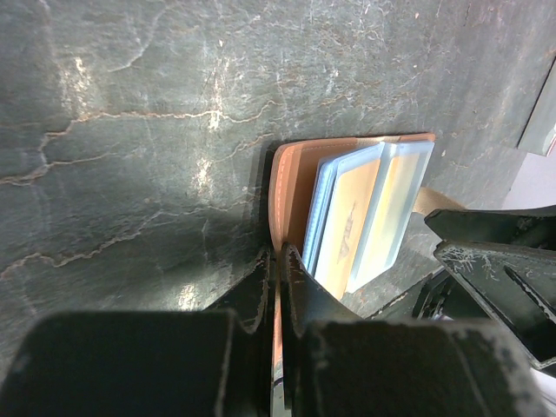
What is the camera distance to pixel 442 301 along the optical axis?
0.46m

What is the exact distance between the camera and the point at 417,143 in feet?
0.68

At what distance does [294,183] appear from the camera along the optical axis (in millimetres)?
139

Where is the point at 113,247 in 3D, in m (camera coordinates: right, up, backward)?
(-0.049, -0.011, -0.098)

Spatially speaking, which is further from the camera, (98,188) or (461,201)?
(461,201)

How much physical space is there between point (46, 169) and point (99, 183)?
0.01 meters

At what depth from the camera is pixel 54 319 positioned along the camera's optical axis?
34 millimetres

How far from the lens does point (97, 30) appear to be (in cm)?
7.4

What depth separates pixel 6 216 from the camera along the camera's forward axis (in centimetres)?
7.6

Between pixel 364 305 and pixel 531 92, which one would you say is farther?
pixel 531 92

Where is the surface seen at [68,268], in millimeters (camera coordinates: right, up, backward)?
(-58, -16, -90)

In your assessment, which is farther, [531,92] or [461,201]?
[531,92]

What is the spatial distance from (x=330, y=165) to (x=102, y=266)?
86 millimetres

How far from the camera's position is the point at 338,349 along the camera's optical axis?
31mm

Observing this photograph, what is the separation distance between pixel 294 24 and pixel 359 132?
0.07 meters

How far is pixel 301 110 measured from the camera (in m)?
0.13

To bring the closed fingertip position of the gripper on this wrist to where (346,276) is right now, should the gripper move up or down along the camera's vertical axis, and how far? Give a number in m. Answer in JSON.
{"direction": "down", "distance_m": 0.019}

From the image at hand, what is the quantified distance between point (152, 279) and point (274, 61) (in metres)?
0.08

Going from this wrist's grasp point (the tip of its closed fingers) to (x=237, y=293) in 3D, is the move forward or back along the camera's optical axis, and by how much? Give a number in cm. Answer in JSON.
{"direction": "back", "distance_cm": 5.8}

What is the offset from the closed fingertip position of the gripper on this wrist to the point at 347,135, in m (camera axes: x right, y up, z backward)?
(0.033, 0.055, -0.013)

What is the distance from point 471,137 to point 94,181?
324mm

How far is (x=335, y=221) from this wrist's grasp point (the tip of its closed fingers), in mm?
30

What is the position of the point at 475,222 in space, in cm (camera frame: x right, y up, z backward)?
(13.2, -0.9, -23.2)

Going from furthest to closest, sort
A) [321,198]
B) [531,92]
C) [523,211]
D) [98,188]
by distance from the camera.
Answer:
[531,92] → [523,211] → [321,198] → [98,188]

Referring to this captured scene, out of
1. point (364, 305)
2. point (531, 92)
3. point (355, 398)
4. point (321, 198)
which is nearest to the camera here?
point (355, 398)

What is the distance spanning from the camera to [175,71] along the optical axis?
9.0 cm
